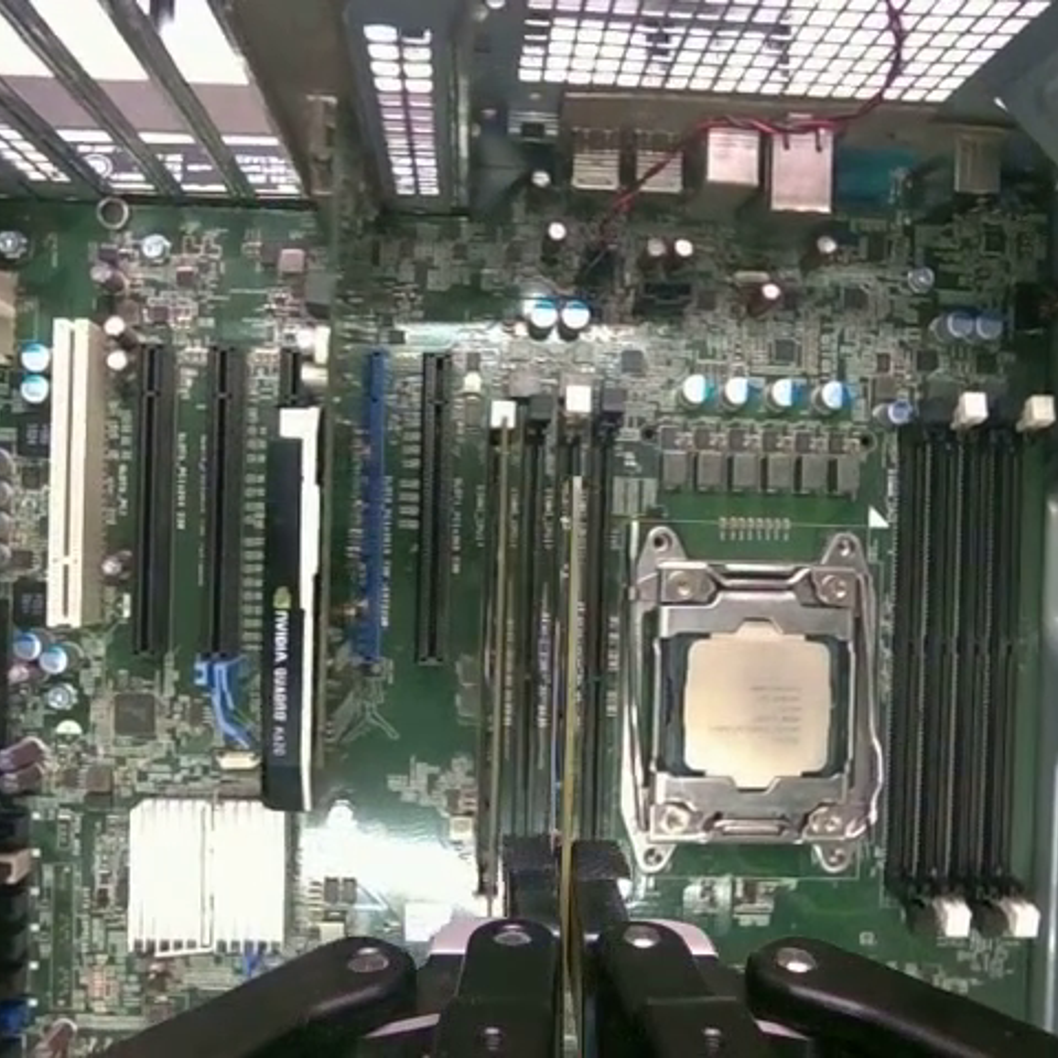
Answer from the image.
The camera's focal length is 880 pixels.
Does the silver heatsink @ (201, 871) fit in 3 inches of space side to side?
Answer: yep
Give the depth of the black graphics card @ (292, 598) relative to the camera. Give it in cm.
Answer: ~18.8 centimetres
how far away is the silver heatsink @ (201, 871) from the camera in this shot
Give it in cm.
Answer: ~24.7 centimetres
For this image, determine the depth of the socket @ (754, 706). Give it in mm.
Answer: ~256 millimetres
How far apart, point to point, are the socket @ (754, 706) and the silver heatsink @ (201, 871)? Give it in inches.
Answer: ~6.5 inches
